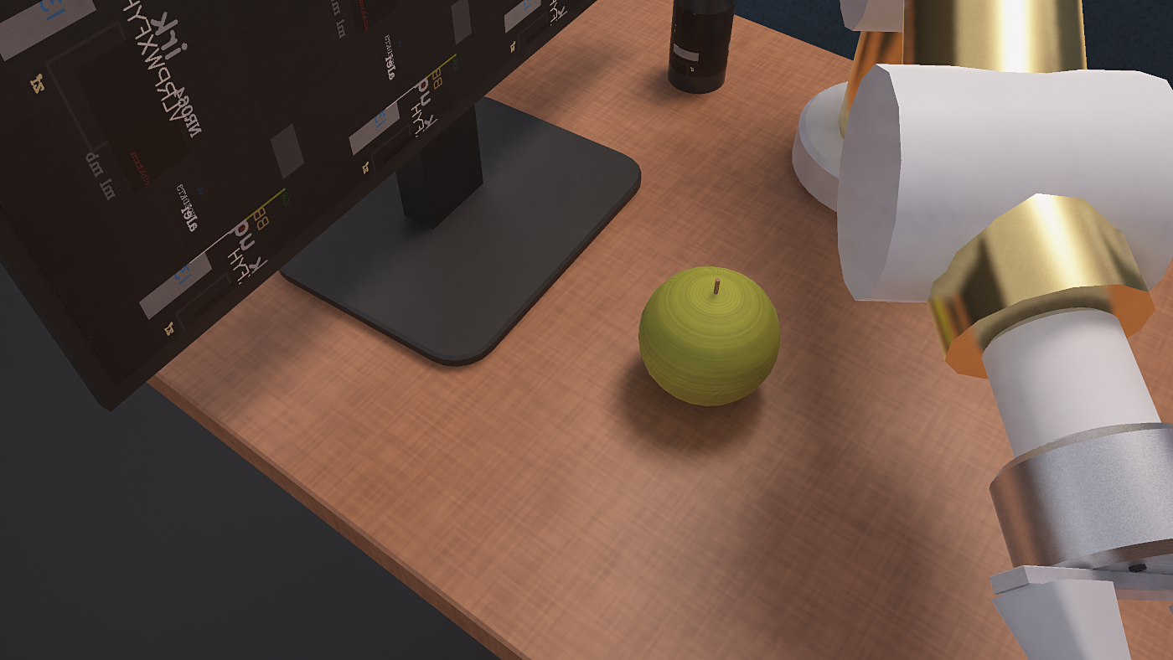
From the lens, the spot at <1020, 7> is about 384 millimeters away.
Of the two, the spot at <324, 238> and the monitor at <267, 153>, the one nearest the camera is the monitor at <267, 153>.
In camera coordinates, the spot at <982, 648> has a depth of 453 millimeters.
